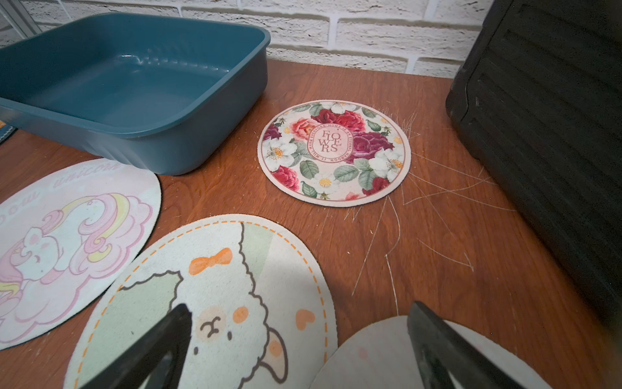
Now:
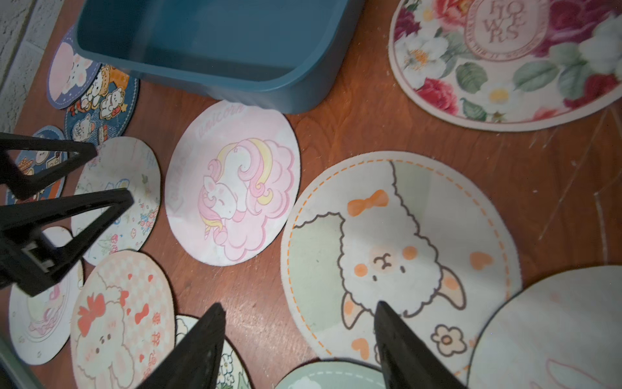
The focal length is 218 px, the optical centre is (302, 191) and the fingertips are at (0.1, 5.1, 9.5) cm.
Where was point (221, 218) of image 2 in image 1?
[24, 280]
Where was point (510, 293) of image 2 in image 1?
[327, 354]
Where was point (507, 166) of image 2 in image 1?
[330, 232]
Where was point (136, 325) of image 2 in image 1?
out of view
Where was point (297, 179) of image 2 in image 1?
[146, 235]
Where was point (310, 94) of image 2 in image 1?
[177, 154]
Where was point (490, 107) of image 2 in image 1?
[319, 189]
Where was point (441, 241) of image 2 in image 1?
[273, 299]
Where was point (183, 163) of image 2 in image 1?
[12, 211]
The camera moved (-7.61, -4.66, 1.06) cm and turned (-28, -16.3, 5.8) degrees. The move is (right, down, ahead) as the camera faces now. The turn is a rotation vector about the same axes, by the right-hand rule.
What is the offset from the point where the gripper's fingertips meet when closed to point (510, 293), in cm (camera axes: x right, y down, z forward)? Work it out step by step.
In image 1: (327, 354)
Lens distortion: small
With the camera's turn undone = (327, 354) rotated by (28, 16.3, -5.8) degrees = (393, 225)
Parallax in x = 393 − 510 = -117 px
Pixels from centre = 393 − 302 = 91 px
Depth = (focal length × move right − pixels from centre × move ahead) / parallax = (218 × (-7.61) − 91 × 1.06) / (-117) = (-1658.98 − 96.46) / (-117) = -1755.44 / (-117) = 15.0 cm
Right of the camera ≈ 14.4 cm
Down from the camera ≈ 6.5 cm
From the fingertips = (right, down, depth) − fingertips = (14.4, 6.5, 15.0) − (0.1, 5.1, 9.5) = (14.3, 1.4, 5.5) cm
Between the fingers? no
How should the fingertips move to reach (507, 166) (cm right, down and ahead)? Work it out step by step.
In image 1: (330, 232)
Lens distortion: small
With the camera's turn undone = (330, 232) rotated by (28, 16.3, -5.8) degrees = (399, 114)
Parallax in x = 399 − 507 = -108 px
Pixels from centre = 399 − 302 = 97 px
Depth = (focal length × move right − pixels from centre × move ahead) / parallax = (218 × (-7.61) − 97 × 1.06) / (-108) = (-1658.98 − 102.82) / (-108) = -1761.8 / (-108) = 16.3 cm
Right of the camera = (x − centre x) × depth / focal length = (507 − 302) × 16.3 / 218 = 15.3 cm
Down from the camera = (y − centre y) × depth / focal length = (166 − 191) × 16.3 / 218 = -1.9 cm
From the fingertips = (right, down, depth) − fingertips = (15.3, -1.9, 16.3) − (0.1, 5.1, 9.5) = (15.2, -7.0, 6.8) cm
Between the fingers? no
